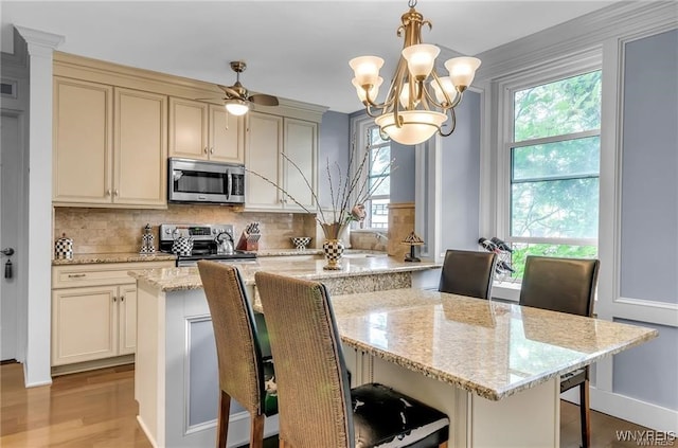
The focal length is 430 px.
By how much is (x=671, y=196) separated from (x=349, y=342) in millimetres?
2140

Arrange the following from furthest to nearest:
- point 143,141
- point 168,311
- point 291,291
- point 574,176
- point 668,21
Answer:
1. point 143,141
2. point 574,176
3. point 668,21
4. point 168,311
5. point 291,291

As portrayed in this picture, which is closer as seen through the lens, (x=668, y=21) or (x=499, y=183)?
(x=668, y=21)

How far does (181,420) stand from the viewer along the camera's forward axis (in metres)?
2.08

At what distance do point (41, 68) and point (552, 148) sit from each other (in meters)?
3.76

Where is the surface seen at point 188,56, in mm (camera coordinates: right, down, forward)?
(-1199, -1329, 3418)

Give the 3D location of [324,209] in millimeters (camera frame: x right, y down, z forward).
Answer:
(-170, -177, 5129)

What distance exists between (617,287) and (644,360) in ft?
1.43

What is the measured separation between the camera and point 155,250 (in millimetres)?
4160

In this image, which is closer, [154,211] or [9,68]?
[9,68]

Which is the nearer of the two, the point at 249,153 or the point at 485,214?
the point at 485,214

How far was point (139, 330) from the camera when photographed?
7.97 feet

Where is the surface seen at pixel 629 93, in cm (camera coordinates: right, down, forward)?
(174, -78, 258)

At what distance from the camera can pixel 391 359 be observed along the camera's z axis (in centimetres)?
125

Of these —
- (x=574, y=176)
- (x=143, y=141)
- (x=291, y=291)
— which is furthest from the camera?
(x=143, y=141)

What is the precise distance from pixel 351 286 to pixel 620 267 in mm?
1636

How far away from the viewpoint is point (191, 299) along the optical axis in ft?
6.87

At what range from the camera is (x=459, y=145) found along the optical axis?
3.47 metres

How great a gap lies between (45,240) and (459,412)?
10.1 ft

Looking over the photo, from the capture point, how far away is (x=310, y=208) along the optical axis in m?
4.97

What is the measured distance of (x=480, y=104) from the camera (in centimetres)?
359

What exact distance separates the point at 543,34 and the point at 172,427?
3299mm

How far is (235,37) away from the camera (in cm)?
305
